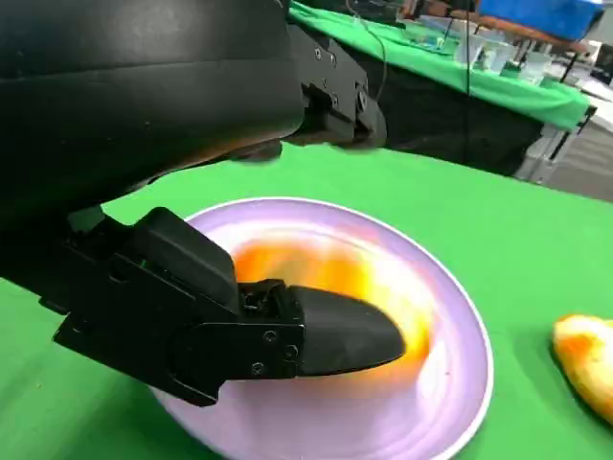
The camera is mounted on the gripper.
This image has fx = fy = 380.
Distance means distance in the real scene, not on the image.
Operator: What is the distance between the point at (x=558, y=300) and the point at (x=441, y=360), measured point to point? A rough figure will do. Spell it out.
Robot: fifteen centimetres
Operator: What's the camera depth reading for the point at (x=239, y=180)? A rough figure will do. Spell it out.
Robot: thirty-four centimetres
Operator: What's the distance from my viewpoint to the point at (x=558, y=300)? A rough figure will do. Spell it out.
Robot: twenty-nine centimetres
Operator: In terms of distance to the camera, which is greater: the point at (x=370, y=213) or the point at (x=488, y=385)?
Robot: the point at (x=370, y=213)
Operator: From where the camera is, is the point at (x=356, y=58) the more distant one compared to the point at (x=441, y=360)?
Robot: yes
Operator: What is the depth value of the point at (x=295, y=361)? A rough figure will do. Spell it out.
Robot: ten centimetres
